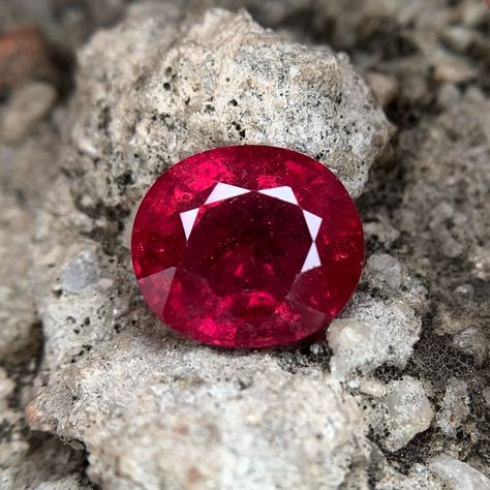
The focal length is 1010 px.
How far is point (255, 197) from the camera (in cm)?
5.1
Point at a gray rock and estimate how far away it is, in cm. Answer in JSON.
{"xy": [372, 336], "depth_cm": 5.1}
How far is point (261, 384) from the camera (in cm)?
4.9
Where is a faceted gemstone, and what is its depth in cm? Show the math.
Location: (246, 246)
Edge pixels: (132, 248), (362, 244)
Apparent size = √((362 - 132)² + (248 - 244)²) = 230 px
True size ≈ 1.2 cm
Distance from the camera = focal length × true size / apparent size = 1010 × 1.2 / 230 = 5.3 cm
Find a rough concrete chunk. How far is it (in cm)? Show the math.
Location: (212, 101)
Edge pixels: (75, 98), (376, 104)
Apparent size = √((376 - 75)² + (104 - 98)²) = 301 px
True size ≈ 1.7 cm
Distance from the camera = focal length × true size / apparent size = 1010 × 1.7 / 301 = 5.7 cm
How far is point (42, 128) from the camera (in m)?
0.070
